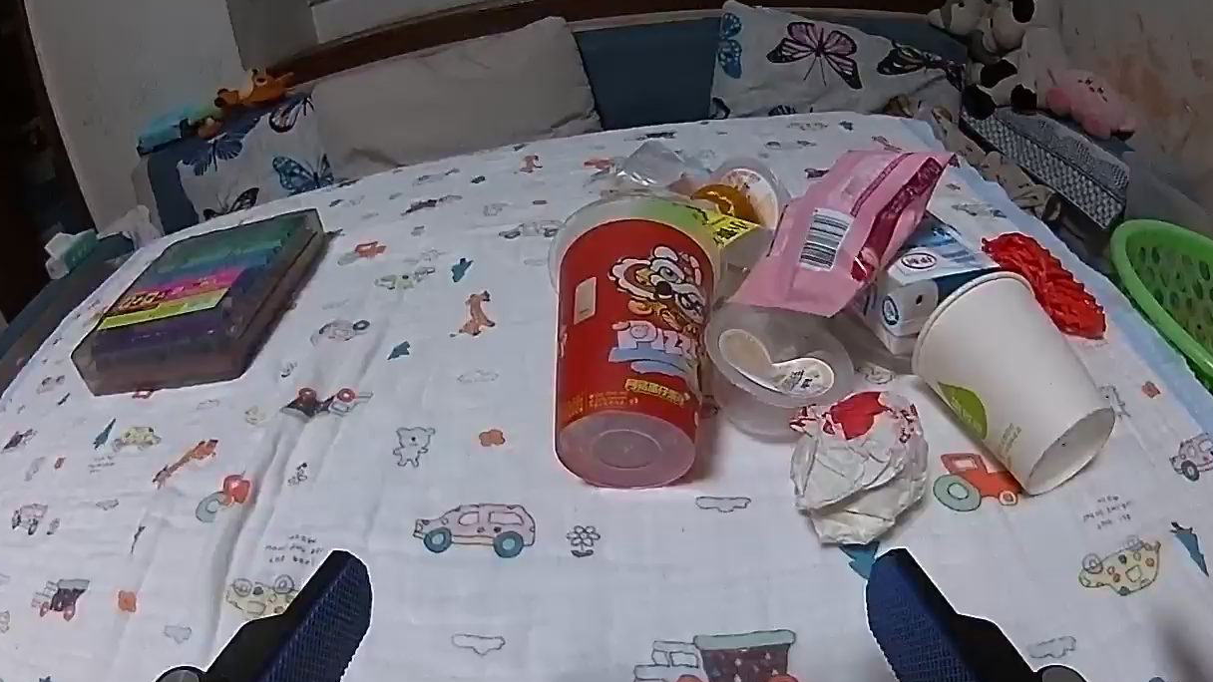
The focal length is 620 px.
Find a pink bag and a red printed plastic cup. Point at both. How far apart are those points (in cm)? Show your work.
Pink bag: pixel (850, 224), depth ≈ 25.7 cm
Red printed plastic cup: pixel (633, 274), depth ≈ 25.9 cm
Difference across the image ≈ 10.1 cm
Depth difference = 25.9 − 25.7 = 0.2 cm
Distance = √(difference across the image² + depth difference²) = √(10.1² + 0.2²) = 10.1 cm
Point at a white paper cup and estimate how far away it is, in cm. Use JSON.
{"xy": [994, 355], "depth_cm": 22.4}
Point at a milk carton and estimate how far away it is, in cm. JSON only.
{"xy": [933, 264], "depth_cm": 26.0}
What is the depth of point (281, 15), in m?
1.466
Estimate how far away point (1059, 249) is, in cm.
37.2
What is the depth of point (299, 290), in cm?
46.8
